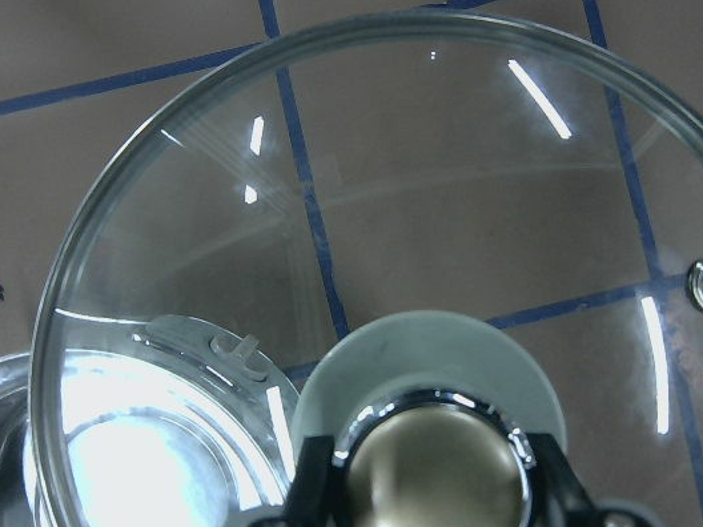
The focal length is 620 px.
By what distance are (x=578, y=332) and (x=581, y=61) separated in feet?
0.964

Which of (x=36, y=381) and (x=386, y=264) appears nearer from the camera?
(x=36, y=381)

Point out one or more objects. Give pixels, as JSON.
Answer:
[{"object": "glass lid", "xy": [457, 273]}]

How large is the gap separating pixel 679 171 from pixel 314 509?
0.425m

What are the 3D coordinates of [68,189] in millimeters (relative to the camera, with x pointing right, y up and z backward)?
(-207, 54, -462)

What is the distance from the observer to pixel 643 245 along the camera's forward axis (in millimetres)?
448

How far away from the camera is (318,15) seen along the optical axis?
456mm

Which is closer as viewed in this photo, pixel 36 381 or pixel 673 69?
pixel 36 381

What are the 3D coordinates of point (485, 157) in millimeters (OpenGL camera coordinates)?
(98, 78, -446)

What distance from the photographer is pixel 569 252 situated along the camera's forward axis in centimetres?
45.0

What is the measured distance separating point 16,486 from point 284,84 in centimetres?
32.7

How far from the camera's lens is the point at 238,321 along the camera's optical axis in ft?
1.484

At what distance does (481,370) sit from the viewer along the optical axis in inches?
6.43

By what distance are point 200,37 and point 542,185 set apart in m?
0.277

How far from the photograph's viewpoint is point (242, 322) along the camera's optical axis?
0.453 metres

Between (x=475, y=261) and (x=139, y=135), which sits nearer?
(x=139, y=135)

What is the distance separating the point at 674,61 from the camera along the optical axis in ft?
1.467

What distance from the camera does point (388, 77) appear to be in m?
0.453
